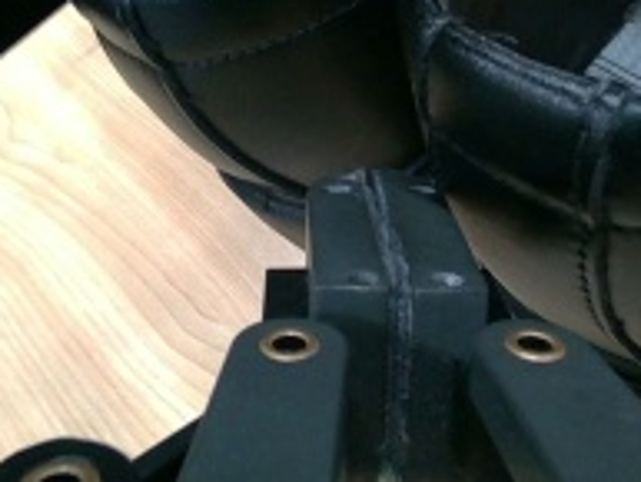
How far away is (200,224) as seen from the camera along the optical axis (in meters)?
0.35

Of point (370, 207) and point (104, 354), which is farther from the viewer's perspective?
point (104, 354)

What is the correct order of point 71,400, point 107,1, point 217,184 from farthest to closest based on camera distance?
point 217,184 → point 71,400 → point 107,1

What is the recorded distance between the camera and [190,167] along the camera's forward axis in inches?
14.57

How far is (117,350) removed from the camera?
1.052 feet

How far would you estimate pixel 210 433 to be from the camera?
0.06m

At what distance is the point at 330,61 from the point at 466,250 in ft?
0.16

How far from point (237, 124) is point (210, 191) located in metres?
0.23

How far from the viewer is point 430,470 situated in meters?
0.09

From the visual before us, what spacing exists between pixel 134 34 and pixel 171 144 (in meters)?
0.28

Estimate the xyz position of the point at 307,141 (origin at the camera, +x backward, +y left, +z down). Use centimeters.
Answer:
(-13.3, 0.2, -1.9)

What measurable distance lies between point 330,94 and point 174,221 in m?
0.24

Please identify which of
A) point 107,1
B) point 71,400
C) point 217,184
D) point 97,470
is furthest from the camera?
point 217,184

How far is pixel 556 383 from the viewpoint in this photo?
6.7cm

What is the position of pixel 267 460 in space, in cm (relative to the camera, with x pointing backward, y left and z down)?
(-5.8, 0.4, 1.7)

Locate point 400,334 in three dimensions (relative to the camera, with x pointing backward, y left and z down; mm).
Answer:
(-82, -9, 10)

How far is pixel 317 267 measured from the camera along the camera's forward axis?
0.281 feet

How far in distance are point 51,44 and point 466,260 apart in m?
0.47

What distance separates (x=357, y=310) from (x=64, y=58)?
0.45 m

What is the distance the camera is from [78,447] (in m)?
0.06

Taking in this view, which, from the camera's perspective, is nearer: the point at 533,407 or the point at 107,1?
the point at 533,407

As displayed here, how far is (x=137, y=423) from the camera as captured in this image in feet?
0.97

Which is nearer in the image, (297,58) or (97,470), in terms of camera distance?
(97,470)
